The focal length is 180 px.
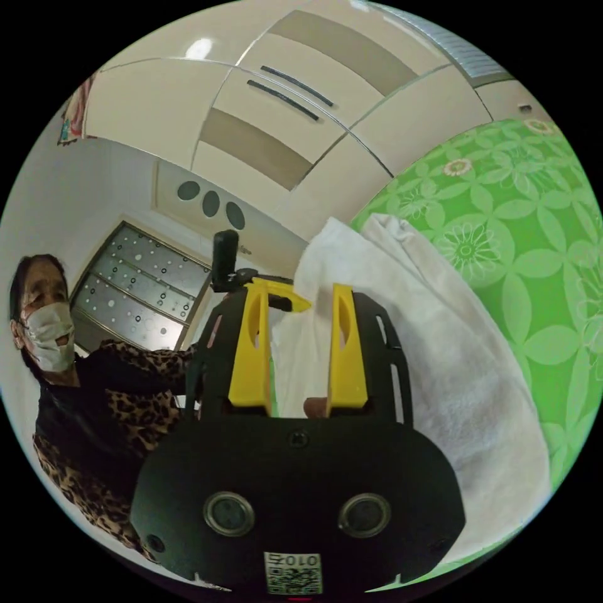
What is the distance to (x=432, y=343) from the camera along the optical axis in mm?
117

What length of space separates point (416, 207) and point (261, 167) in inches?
20.27

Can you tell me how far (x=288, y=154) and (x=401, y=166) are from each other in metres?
0.35

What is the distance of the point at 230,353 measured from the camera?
7.3 centimetres

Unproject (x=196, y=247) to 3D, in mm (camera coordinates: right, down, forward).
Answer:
(-1221, -693, 1774)

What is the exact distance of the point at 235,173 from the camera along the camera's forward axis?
1.639 feet

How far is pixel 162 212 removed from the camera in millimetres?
1463

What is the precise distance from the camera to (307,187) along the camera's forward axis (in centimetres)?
52.2

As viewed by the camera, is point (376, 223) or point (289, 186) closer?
point (376, 223)

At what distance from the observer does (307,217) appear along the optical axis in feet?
2.07

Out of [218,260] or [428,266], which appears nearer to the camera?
[428,266]

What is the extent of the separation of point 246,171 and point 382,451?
0.72 m

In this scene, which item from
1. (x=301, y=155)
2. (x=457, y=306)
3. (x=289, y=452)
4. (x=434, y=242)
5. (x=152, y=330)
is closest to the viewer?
(x=289, y=452)

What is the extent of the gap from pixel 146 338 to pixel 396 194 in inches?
82.93

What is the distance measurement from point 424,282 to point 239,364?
17.8 centimetres

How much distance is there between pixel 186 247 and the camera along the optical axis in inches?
67.95

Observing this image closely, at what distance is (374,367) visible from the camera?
0.228ft

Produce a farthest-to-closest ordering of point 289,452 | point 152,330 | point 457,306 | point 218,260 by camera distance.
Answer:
point 152,330, point 218,260, point 457,306, point 289,452

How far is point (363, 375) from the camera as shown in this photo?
0.07 meters

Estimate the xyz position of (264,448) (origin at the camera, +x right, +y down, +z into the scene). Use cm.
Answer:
(-1.1, 4.2, 4.2)

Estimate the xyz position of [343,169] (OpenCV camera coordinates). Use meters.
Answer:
(0.131, -0.427, 0.440)

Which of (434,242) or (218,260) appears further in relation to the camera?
(218,260)

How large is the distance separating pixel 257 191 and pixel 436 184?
582 millimetres
